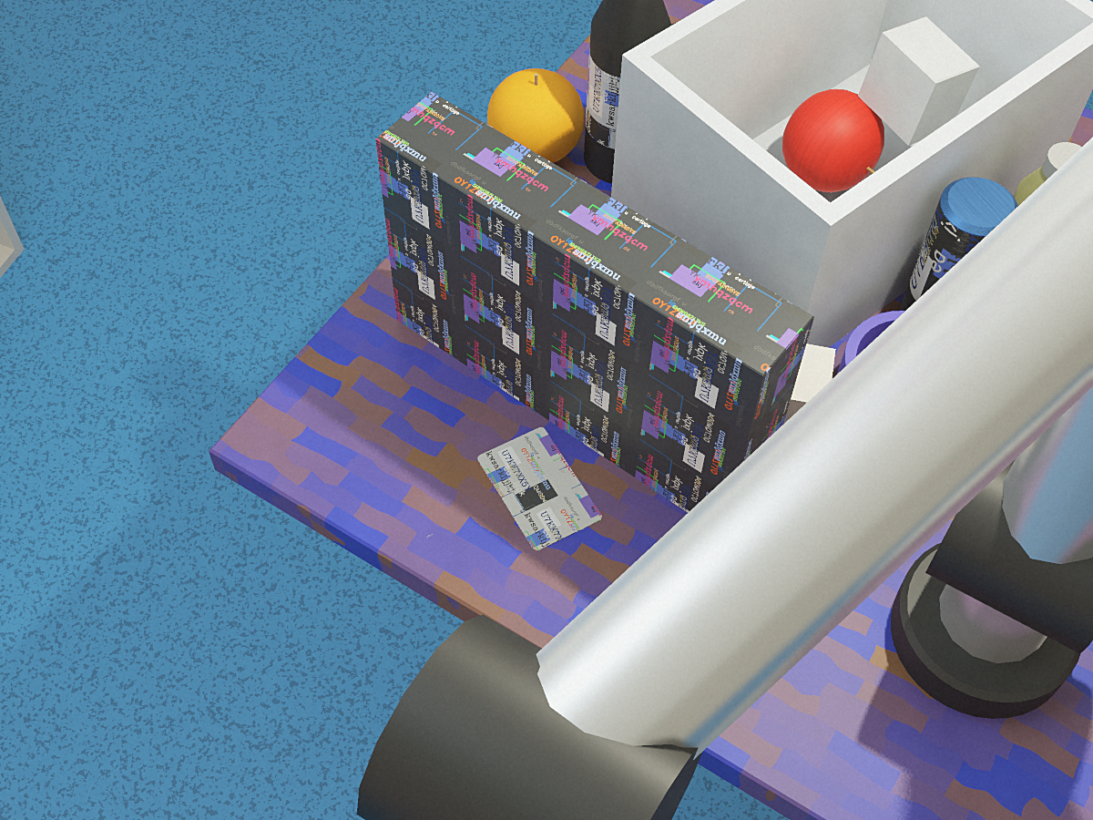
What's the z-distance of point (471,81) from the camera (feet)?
8.1 ft
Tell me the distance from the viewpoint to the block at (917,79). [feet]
3.4 ft
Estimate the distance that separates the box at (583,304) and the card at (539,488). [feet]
0.5 ft
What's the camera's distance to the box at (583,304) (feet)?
2.9 ft
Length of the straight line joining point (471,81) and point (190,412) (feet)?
2.6 ft
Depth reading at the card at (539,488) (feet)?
3.3 ft
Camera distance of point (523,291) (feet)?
3.0 ft
